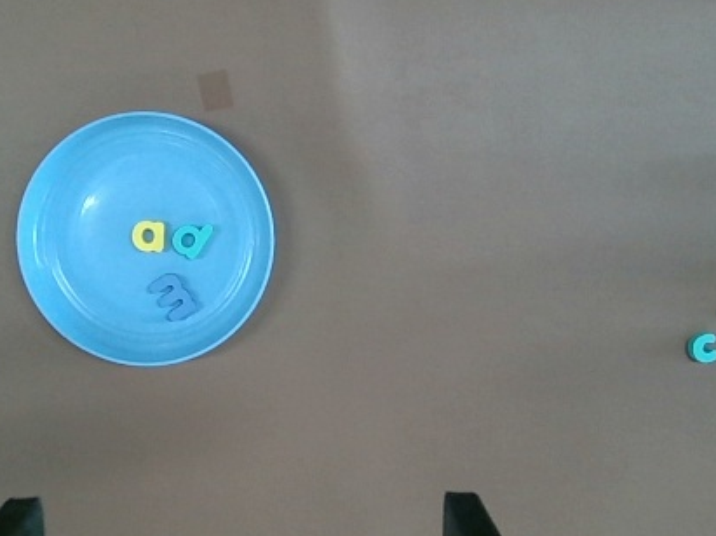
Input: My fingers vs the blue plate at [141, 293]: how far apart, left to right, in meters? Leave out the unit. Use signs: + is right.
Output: -0.109
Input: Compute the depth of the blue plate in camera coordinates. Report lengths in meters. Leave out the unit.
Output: 0.545
